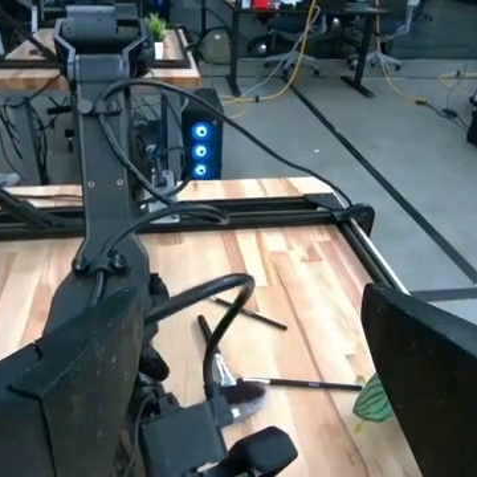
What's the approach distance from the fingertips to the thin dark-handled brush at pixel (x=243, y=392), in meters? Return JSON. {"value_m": 0.279}
